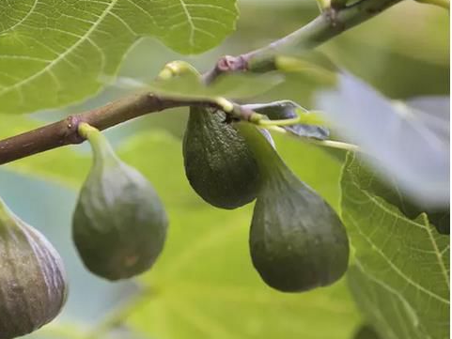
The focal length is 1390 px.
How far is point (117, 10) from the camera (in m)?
0.496
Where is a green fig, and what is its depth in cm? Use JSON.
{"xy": [6, 273], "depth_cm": 45.9}
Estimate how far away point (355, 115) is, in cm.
42.1
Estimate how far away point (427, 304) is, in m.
0.545
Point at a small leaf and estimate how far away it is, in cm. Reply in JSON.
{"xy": [399, 281], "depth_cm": 54.4}
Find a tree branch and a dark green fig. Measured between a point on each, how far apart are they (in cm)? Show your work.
Tree branch: pixel (323, 26), depth: about 46.8 cm
Dark green fig: pixel (291, 226), depth: about 44.8 cm
Gap in the image plane: about 6.8 cm
Depth gap = 46.8 - 44.8 = 2.0 cm
Total distance = sqrt(gap in the image plane^2 + depth gap^2) = sqrt(6.8^2 + 2.0^2) = 7.1 cm
